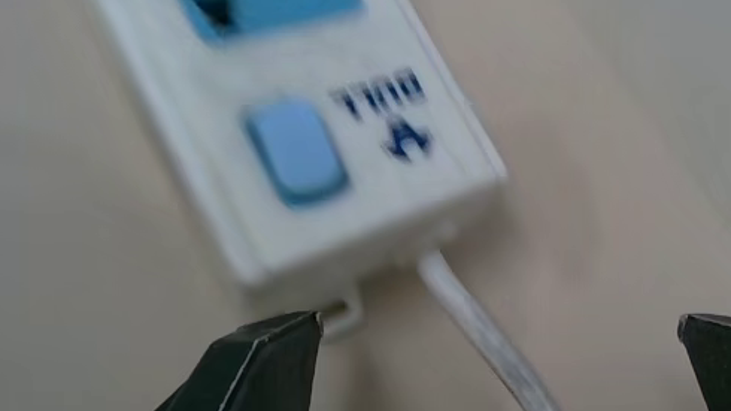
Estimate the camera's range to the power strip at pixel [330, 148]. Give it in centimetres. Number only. 12.0
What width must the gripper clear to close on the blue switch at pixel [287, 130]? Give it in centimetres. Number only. 1.4
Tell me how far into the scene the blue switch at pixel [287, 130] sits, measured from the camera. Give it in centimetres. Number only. 11.8
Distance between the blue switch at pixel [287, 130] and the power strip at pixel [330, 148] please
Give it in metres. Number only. 0.009
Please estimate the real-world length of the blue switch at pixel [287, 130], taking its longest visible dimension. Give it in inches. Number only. 0.9
